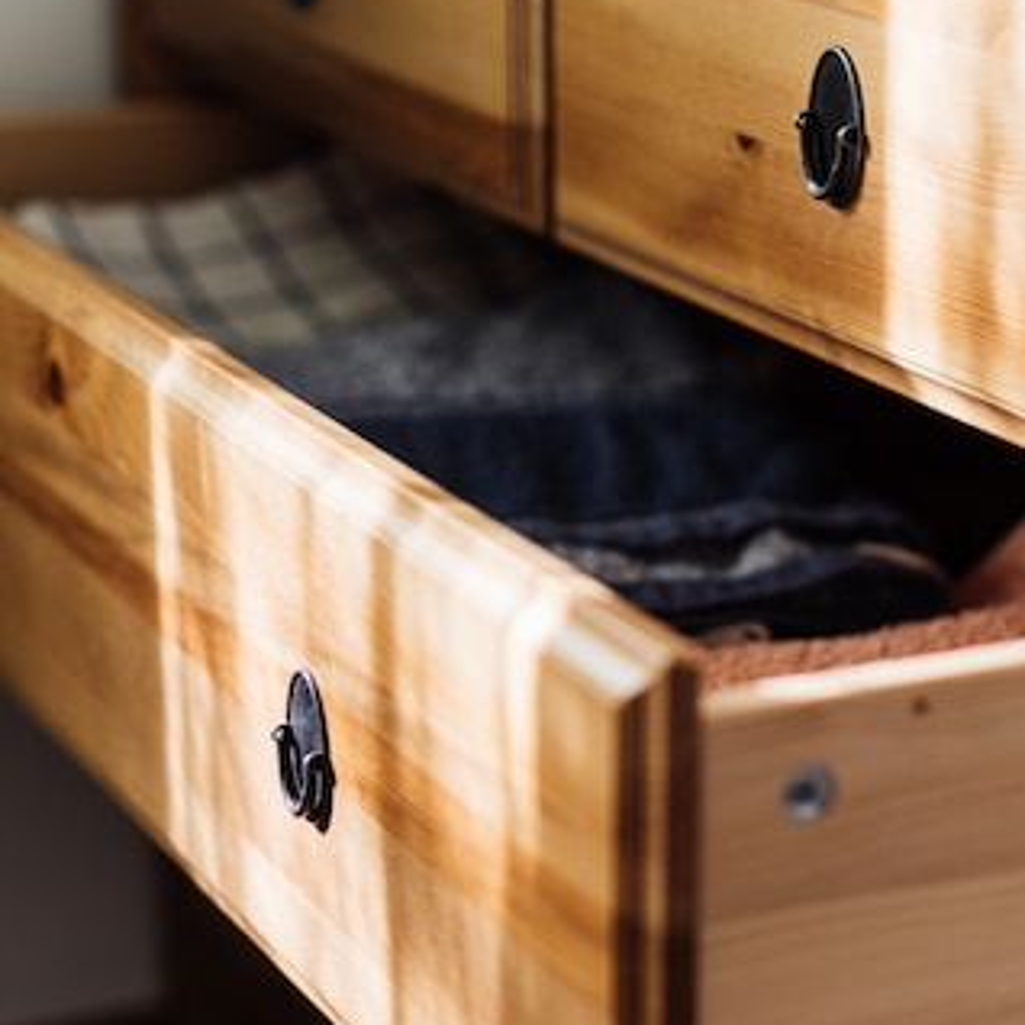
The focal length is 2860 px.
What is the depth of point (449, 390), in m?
1.213
